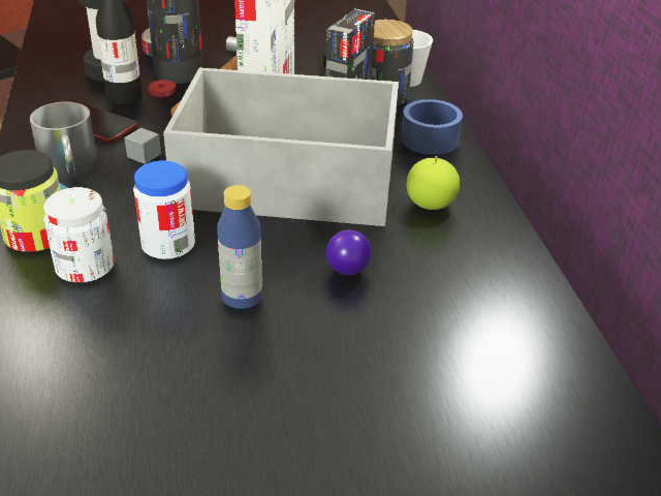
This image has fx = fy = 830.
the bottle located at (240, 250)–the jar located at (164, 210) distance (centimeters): 13.3
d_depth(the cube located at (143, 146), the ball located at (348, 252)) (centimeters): 21.4
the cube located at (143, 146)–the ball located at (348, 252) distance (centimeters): 40.2
